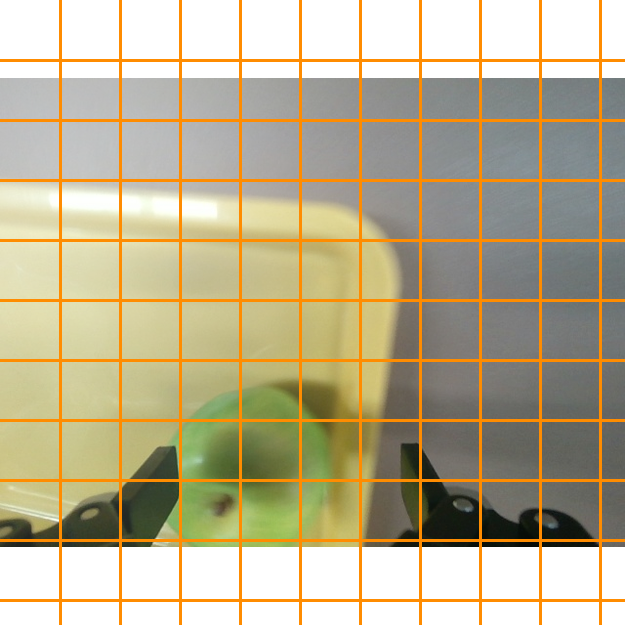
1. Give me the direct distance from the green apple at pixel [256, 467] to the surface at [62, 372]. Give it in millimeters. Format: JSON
{"result_mm": 164}
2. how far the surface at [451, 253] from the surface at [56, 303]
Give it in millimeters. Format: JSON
{"result_mm": 232}
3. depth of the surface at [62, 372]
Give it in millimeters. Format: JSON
{"result_mm": 242}
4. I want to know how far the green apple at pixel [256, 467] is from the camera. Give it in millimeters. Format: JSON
{"result_mm": 158}
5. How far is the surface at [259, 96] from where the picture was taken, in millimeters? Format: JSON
{"result_mm": 188}
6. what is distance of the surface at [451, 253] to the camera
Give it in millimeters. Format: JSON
{"result_mm": 187}
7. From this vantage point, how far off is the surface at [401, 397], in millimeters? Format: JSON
{"result_mm": 208}
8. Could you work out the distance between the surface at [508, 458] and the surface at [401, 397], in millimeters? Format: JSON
{"result_mm": 67}
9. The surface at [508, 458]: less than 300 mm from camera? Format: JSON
{"result": true}
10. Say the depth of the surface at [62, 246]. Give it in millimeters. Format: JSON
{"result_mm": 220}
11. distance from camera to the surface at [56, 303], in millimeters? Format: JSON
{"result_mm": 230}
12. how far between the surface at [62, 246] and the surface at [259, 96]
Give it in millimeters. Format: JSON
{"result_mm": 143}
